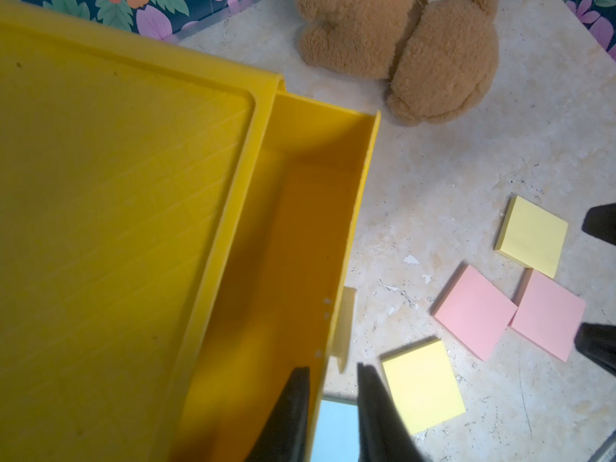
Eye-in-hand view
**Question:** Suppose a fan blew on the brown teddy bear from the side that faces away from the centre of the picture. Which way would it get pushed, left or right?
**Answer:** Left

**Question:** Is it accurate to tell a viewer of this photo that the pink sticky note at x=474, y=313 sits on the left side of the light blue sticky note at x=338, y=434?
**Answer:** No

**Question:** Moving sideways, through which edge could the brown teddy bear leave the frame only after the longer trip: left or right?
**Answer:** Left

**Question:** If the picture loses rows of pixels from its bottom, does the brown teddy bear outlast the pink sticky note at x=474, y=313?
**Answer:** Yes

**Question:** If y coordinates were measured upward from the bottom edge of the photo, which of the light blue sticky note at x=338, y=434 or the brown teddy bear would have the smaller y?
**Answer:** The light blue sticky note

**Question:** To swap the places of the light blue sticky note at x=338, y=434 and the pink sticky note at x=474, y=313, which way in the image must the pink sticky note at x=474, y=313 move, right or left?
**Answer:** Left

